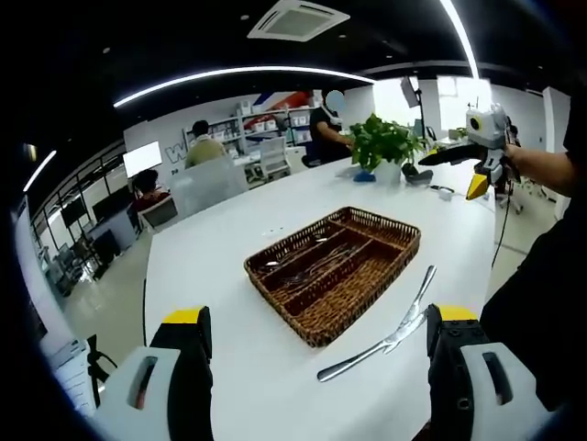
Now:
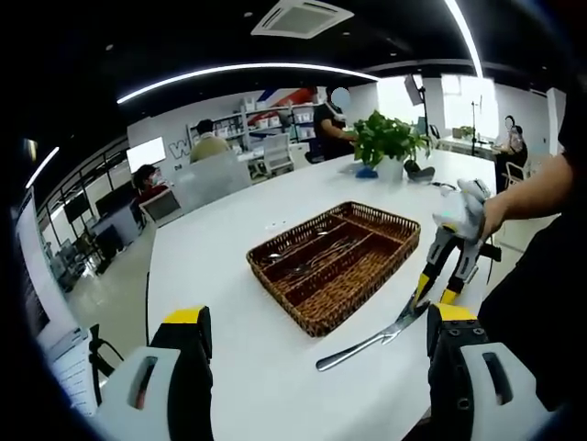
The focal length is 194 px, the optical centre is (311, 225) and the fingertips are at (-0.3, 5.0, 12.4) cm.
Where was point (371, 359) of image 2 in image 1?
[372, 368]
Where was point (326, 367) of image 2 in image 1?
[327, 377]
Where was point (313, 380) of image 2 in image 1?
[313, 391]
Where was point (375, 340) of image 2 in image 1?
[377, 349]
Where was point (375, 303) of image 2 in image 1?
[376, 312]
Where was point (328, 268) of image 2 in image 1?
[328, 277]
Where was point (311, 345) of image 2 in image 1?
[312, 356]
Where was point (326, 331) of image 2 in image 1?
[326, 341]
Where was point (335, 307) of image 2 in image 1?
[335, 317]
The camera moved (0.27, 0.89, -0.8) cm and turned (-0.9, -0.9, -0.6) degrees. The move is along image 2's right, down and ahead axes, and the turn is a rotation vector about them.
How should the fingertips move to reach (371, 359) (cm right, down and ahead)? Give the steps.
Same point in image 1: (372, 368)
Lens distortion: too large to triangulate
Depth by eye ≈ 22.2 cm
Right of the camera ≈ 8.5 cm
Down from the camera ≈ 19.3 cm
From the fingertips = (right, down, depth) - fingertips = (8.5, 19.3, 22.2) - (-0.3, 5.0, 12.4) = (8.8, 14.3, 9.8) cm
If I closed now, would that point be between the fingertips? no
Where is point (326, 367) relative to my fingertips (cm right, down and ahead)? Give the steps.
Same point in image 1: (327, 377)
Lens distortion: too large to triangulate
Depth by eye ≈ 22.4 cm
Right of the camera ≈ 2.0 cm
Down from the camera ≈ 20.2 cm
From the fingertips = (right, down, depth) - fingertips = (2.0, 20.2, 22.4) - (-0.3, 5.0, 12.4) = (2.3, 15.2, 10.0) cm
If I closed now, would that point be between the fingertips? no
